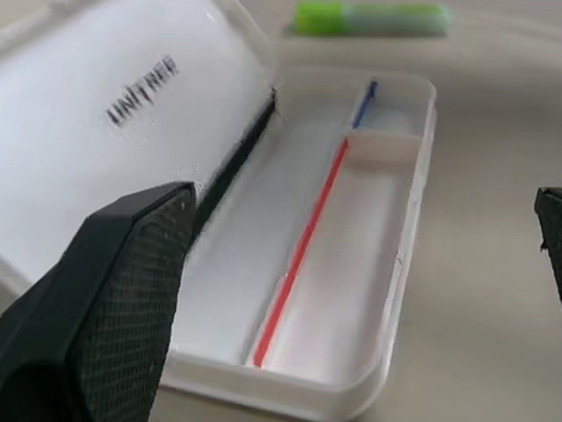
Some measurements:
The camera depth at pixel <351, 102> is 0.302 m.
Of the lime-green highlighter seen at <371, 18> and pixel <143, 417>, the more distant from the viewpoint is the lime-green highlighter seen at <371, 18>.
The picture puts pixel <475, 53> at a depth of 0.351 m.
